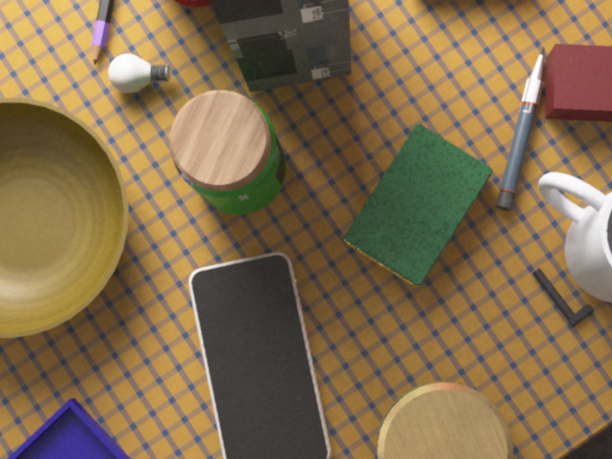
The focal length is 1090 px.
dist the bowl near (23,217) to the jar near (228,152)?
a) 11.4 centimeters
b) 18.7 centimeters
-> b) 18.7 centimeters
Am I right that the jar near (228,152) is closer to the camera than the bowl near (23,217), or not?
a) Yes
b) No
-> a) Yes
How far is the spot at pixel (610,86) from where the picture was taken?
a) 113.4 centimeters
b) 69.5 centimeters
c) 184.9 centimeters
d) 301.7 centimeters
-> b) 69.5 centimeters
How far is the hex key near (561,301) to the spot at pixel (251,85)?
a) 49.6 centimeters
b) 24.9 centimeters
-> b) 24.9 centimeters
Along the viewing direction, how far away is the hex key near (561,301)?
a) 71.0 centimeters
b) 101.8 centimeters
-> a) 71.0 centimeters
